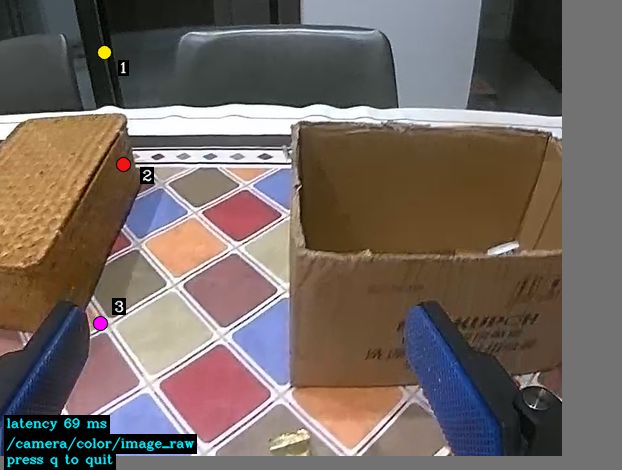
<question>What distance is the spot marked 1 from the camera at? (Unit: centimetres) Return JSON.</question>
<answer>{"result_cm": 148.2}</answer>
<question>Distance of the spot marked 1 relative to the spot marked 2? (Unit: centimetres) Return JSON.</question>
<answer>{"result_cm": 124.1}</answer>
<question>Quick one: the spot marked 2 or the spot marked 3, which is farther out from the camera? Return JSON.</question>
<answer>{"result": "spot marked 2"}</answer>
